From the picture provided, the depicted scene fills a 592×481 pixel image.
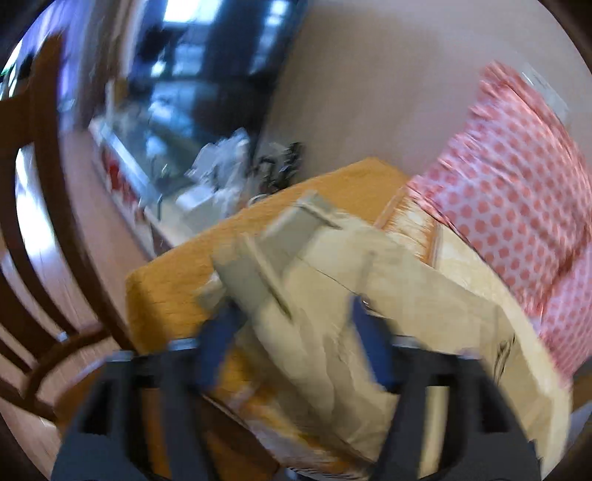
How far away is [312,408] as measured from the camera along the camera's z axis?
116mm

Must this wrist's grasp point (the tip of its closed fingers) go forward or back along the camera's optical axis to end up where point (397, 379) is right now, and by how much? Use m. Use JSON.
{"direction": "back", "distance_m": 0.072}

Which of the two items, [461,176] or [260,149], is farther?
[260,149]

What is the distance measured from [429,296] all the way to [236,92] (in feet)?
2.199

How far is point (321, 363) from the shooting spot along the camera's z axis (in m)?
0.128

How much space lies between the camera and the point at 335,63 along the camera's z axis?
0.503 meters

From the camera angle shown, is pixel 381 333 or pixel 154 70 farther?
pixel 154 70

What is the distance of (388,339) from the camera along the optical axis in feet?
0.242

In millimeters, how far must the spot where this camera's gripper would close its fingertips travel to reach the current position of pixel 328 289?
51

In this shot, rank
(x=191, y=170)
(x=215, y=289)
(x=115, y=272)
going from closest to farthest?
(x=215, y=289) → (x=191, y=170) → (x=115, y=272)

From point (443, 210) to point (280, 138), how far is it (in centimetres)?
56.0

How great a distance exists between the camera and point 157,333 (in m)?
0.146

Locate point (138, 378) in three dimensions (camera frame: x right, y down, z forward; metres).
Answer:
(-0.054, 0.048, 0.054)

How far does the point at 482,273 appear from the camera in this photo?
1.091 feet

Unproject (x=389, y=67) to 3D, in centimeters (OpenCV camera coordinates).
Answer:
(24.7, -45.8, 43.3)

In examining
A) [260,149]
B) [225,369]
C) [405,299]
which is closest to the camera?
[225,369]

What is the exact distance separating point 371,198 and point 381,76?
1.300ft

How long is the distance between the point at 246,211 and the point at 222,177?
1.392 feet

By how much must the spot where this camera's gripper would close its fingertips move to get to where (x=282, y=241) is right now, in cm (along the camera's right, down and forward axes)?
(-1.2, -3.4, 7.0)

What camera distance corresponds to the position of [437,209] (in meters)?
0.428

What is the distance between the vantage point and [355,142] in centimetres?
59.6

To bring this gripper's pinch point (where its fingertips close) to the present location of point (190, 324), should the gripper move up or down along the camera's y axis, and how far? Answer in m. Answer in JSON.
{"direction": "down", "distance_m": 0.024}

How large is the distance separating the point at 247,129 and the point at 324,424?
25.96 inches

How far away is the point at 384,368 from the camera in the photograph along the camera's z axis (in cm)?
6.6

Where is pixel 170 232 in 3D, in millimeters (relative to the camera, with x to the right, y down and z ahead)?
(-381, -23, 618)

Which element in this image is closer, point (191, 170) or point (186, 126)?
point (191, 170)

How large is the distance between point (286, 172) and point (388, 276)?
587 mm
